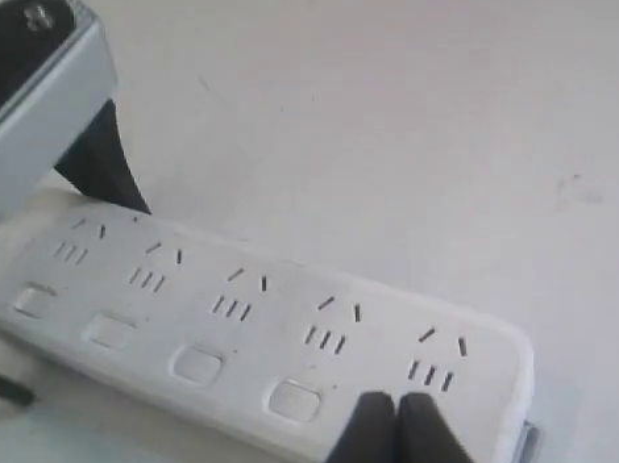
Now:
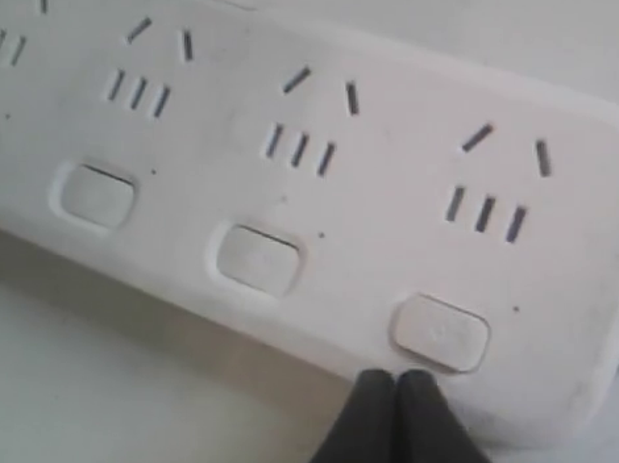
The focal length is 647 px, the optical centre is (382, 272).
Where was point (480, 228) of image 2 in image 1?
[426, 383]
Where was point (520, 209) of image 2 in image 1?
[449, 373]
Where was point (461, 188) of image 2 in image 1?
[417, 362]
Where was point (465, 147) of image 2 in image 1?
[420, 340]
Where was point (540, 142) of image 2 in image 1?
[461, 338]
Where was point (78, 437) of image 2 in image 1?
out of view
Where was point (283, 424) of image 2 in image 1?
out of view
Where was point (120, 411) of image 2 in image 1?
out of view
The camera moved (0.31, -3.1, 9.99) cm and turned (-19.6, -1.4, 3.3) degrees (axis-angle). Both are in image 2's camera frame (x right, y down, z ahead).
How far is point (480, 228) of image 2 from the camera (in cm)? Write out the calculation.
In image 1: (426, 383)
Lens distortion: small
Without the rotation = (426, 383) rotated by (19.6, 1.4, -3.3) degrees = (442, 156)
Shift in y = 156 - 228 = -72 px
Pixels from centre = 156 - 272 = -116 px
Depth = (focal length * move down - pixels from centre * move ahead) / shift = (647 * (-3.1) - (-116) * 9.99) / (-72) = (-2005.7 - (-1158.84)) / (-72) = -846.86 / (-72) = 11.8 cm
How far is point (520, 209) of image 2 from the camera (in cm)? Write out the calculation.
In image 1: (449, 373)
Lens distortion: small
Without the rotation = (449, 373) rotated by (19.6, 1.4, -3.3) degrees = (465, 145)
Shift in y = 145 - 209 = -64 px
Pixels from centre = 145 - 272 = -127 px
Depth = (focal length * move down - pixels from centre * move ahead) / shift = (647 * (-3.1) - (-127) * 9.99) / (-64) = (-2005.7 - (-1268.73)) / (-64) = -736.97 / (-64) = 11.5 cm
